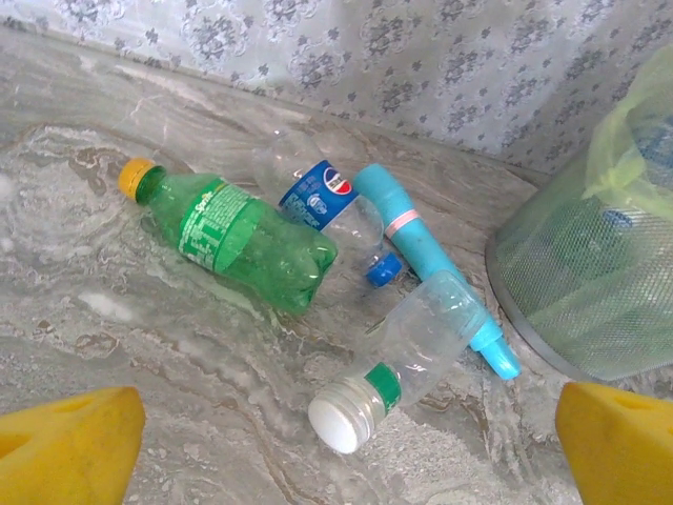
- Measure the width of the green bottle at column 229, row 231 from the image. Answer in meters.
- The physical width of the green bottle at column 229, row 231 comes out to 0.059m.
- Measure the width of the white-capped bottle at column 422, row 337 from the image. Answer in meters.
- The physical width of the white-capped bottle at column 422, row 337 comes out to 0.057m.
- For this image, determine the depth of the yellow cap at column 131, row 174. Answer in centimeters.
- From the viewpoint of this photo, the yellow cap at column 131, row 174 is 28.4cm away.
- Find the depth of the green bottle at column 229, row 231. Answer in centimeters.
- The green bottle at column 229, row 231 appears at a camera distance of 26.7cm.
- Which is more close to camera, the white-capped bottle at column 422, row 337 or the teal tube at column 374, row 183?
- Comparing how far the white-capped bottle at column 422, row 337 and the teal tube at column 374, row 183 are from the camera, the nearer is the white-capped bottle.
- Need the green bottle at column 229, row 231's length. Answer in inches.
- The length of the green bottle at column 229, row 231 is about 6.2in.
